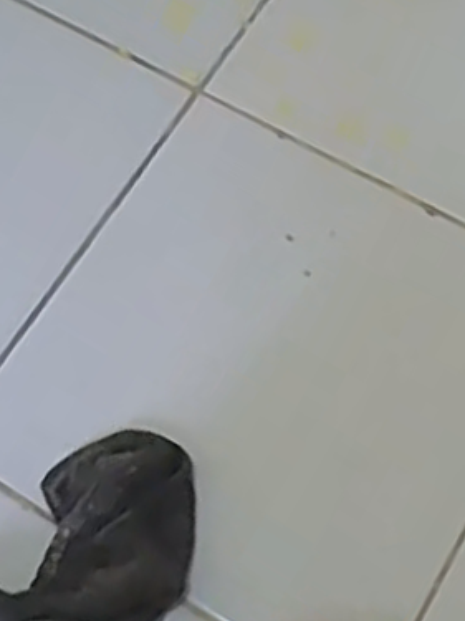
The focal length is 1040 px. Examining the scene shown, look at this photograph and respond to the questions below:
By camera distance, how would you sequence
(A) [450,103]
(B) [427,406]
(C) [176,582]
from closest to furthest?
(C) [176,582], (B) [427,406], (A) [450,103]

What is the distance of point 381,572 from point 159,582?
13.0 centimetres

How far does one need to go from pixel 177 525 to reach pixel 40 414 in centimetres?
11.6

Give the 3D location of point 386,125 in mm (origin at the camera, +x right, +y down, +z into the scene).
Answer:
(104, -125, 702)

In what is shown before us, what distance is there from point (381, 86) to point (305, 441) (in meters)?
0.252

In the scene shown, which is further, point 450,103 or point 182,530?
point 450,103

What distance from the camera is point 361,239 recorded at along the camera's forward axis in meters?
0.678

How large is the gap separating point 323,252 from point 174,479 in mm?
179

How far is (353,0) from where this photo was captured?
2.427 feet

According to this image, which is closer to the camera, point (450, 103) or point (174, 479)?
point (174, 479)

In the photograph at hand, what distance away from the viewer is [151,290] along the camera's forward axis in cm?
67.1

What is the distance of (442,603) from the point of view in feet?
1.933

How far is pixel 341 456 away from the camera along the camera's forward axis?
0.632 meters

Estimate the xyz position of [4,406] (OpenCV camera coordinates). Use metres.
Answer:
(-0.142, 0.060, 0.648)

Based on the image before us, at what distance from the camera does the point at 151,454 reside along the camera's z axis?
60.9 centimetres

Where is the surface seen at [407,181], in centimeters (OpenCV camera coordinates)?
(11.6, -8.6, 68.9)

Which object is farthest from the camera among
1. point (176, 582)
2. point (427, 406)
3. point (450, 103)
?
point (450, 103)

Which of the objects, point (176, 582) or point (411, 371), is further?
point (411, 371)

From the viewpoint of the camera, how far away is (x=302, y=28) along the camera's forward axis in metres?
0.736

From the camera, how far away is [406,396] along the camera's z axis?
64.3 centimetres

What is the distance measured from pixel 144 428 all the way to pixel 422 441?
0.169m

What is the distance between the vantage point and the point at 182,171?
69.9 cm

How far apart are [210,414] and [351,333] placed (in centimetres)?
10.3
